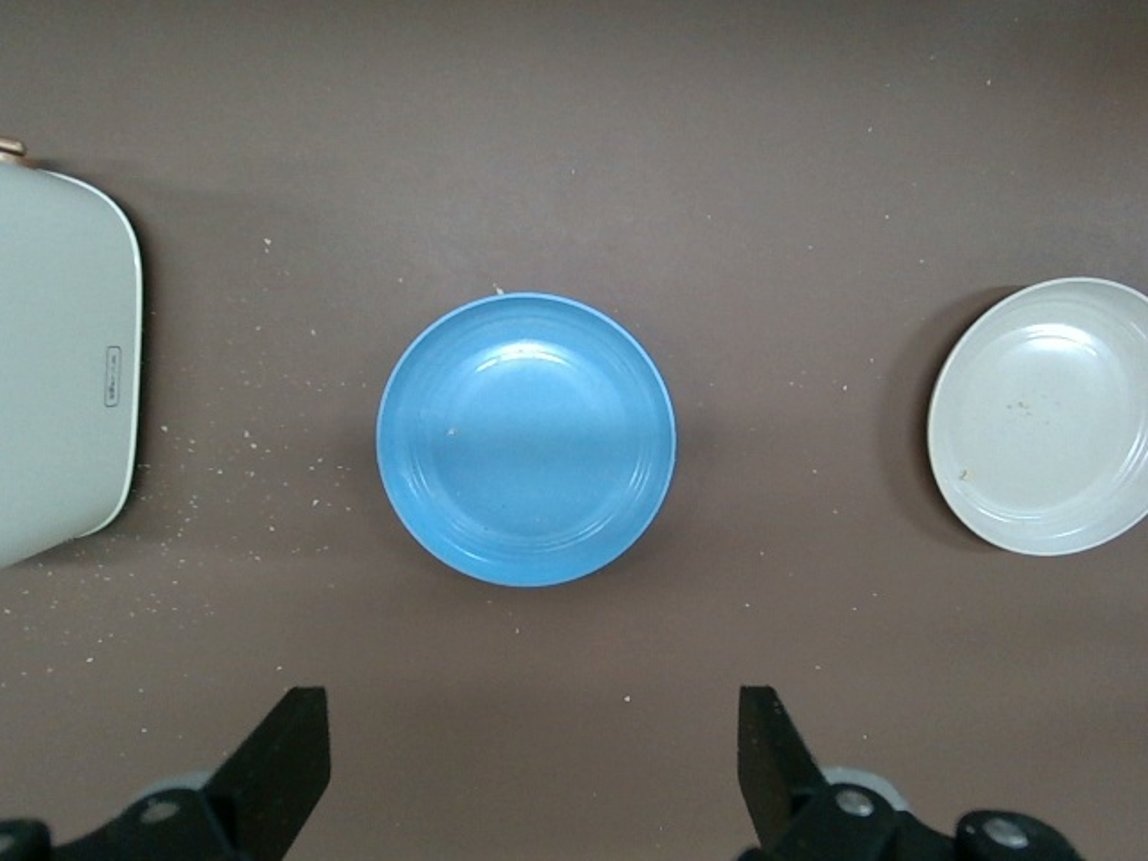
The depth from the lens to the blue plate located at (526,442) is 19 in.
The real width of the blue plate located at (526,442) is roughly 8 in.
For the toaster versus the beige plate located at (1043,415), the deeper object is the beige plate.
